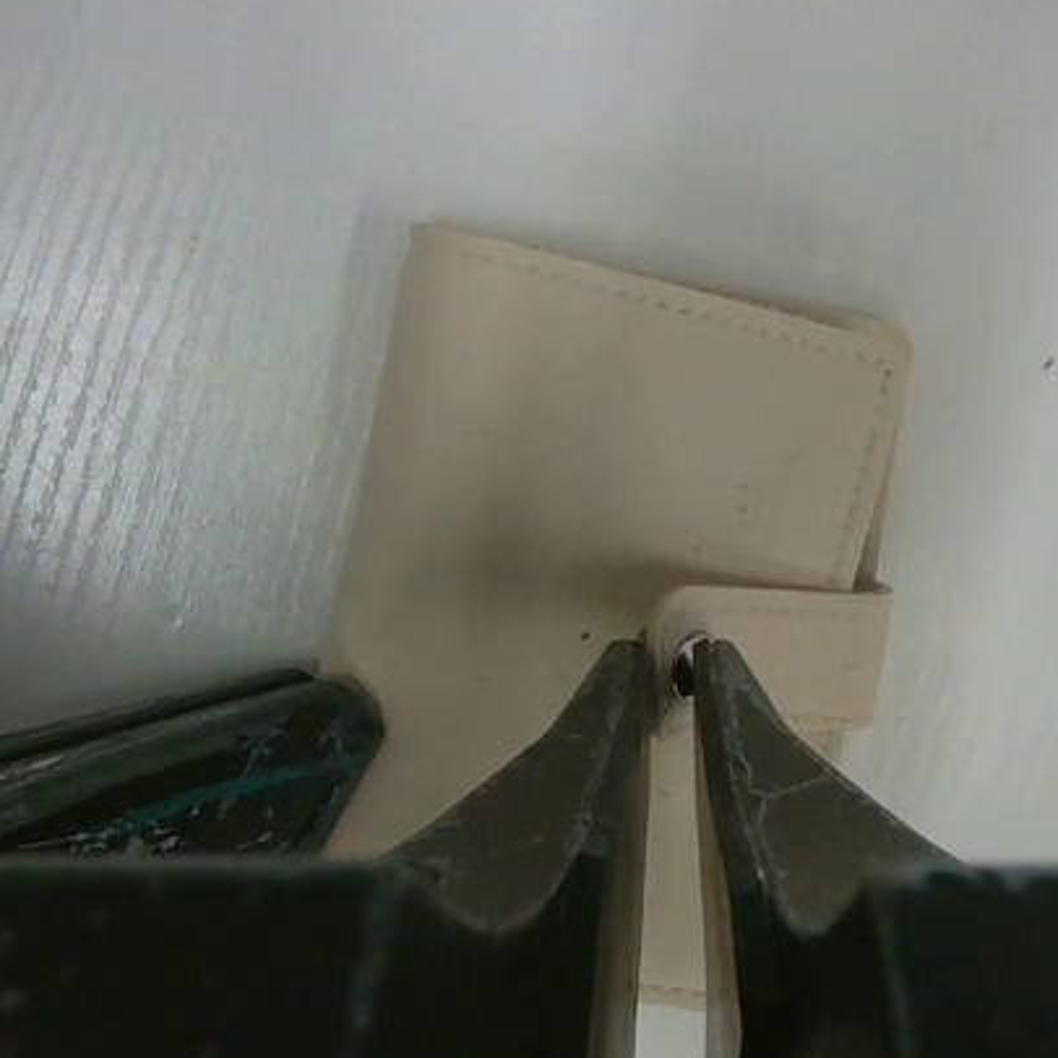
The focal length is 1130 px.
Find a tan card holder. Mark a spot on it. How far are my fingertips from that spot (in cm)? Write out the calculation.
Where the fingertips would meet: pixel (667, 660), depth ≈ 15.0 cm
Tan card holder: pixel (634, 426), depth ≈ 16.0 cm
Ahead = object depth - fingertip depth = 16.0 - 15.0 = 1.0 cm
Right of the fingertips ≈ -0.5 cm
Down from the fingertips ≈ -3.2 cm
Straight-line distance = √(ahead² + right² + down²) = √(1.0² + (-0.5)² + (-3.2)²) = 3.4 cm
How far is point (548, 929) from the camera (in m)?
0.06
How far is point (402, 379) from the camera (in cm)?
15.7
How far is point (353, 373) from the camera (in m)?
0.16
